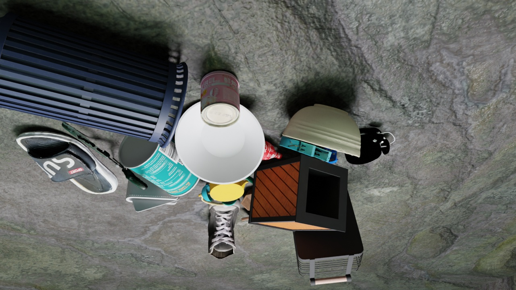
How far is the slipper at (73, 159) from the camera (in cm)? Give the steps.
Edges: (16, 138), (117, 186)
True span parallel to the image plane ≈ 24.2 cm
Apparent span = √((117 - 16)² + (186 - 138)²) = 112 px
Focal length ≈ 370 px
Distance = focal length × true span / apparent span = 370 × 24.2 / 112 = 79.9 cm
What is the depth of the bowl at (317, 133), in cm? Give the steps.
Edges: (288, 123), (361, 143)
True span parallel to the image plane ≈ 14.3 cm
Apparent span = √((361 - 288)² + (143 - 123)²) = 76 px
Distance = focal length × true span / apparent span = 370 × 14.3 / 76 = 69.6 cm
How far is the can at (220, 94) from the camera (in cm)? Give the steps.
Edges: (220, 70), (220, 126)
True span parallel to the image plane ≈ 9.5 cm
Apparent span = 126 - 70 = 56 px
Distance = focal length × true span / apparent span = 370 × 9.5 / 56 = 62.8 cm
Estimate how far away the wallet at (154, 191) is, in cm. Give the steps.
Edges: (128, 181), (168, 204)
True span parallel to the image plane ≈ 10.7 cm
Apparent span = √((168 - 128)² + (204 - 181)²) = 46 px
Distance = focal length × true span / apparent span = 370 × 10.7 / 46 = 86.1 cm
